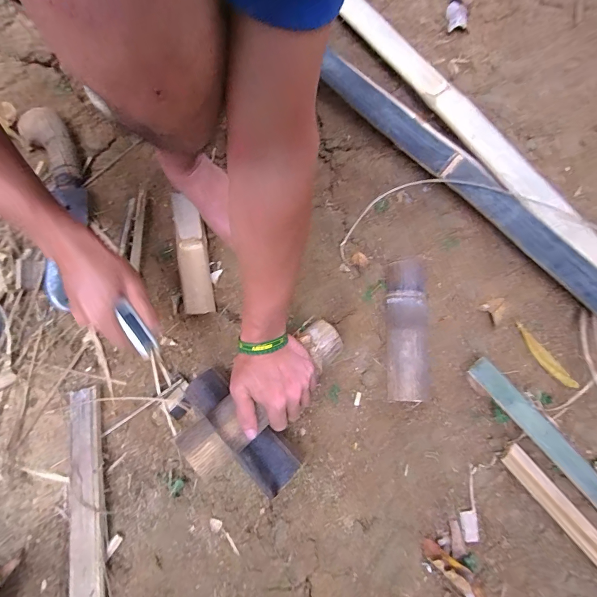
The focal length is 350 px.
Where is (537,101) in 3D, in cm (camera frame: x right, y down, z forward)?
(42.4, -34.9, 61.3)

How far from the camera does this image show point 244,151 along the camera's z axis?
0.878 feet

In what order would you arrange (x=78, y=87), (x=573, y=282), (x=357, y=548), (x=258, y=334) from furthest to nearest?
(x=78, y=87) > (x=573, y=282) > (x=357, y=548) > (x=258, y=334)

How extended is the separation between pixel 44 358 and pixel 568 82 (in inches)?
38.96

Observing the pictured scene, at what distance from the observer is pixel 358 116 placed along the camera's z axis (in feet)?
2.021

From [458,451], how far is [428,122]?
1.711 feet

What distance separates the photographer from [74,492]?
46.7cm

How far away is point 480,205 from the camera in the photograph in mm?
531

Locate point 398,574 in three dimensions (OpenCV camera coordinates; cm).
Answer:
(12.6, 34.8, 43.0)

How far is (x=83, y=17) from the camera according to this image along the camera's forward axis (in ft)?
0.505

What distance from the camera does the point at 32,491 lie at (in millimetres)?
482

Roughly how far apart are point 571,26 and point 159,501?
1.077 meters

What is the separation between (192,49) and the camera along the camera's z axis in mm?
183

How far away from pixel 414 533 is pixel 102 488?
42.4 cm

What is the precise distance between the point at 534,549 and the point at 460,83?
0.738 metres

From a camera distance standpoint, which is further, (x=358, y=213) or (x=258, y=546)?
(x=358, y=213)

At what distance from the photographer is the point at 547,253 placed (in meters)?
0.496

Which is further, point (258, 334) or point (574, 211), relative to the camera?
point (574, 211)

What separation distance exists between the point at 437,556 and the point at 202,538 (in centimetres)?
30.6

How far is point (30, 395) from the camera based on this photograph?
517 mm

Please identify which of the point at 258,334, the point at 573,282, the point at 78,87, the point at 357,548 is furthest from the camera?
the point at 78,87

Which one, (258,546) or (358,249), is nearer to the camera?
(258,546)

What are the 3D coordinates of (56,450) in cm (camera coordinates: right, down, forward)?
(-34.8, 21.8, 49.6)
